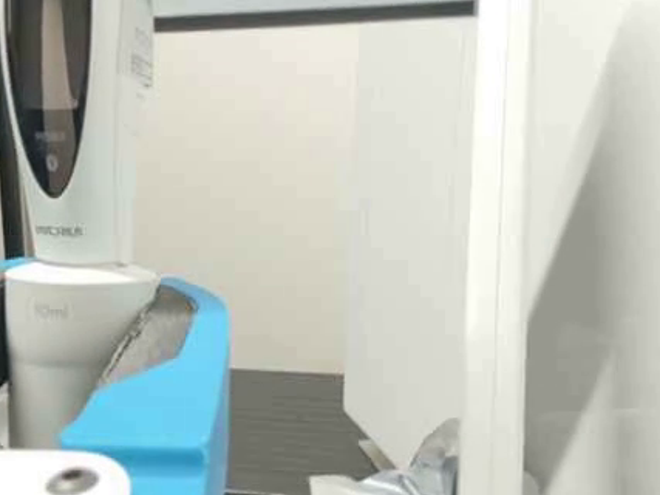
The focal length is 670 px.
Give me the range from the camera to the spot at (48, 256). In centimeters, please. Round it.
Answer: The spot at (48, 256) sits about 12 cm away.
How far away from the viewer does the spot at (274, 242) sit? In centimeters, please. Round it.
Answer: Approximately 110 cm.
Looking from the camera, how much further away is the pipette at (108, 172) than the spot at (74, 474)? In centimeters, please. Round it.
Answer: By about 5 cm.
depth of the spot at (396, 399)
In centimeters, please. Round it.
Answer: Around 49 cm.
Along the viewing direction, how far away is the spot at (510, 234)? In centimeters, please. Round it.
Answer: Roughly 24 cm.
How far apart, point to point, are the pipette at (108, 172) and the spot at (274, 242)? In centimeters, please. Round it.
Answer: Best guess: 98 cm.
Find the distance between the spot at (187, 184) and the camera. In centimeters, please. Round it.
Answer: 110 cm.
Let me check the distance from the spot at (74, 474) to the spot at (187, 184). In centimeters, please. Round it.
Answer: approx 106 cm
